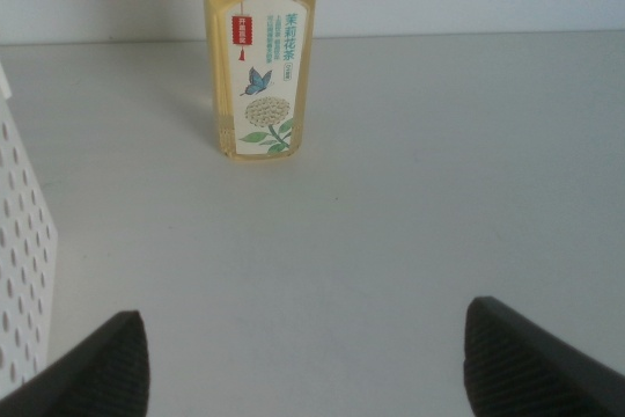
How far is the bottle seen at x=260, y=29 in front of your fingers, counting only the direction they point?
Still 7.8 in.
Horizontal alignment with the bottle requires moving which way, left or right?
Left, I think.
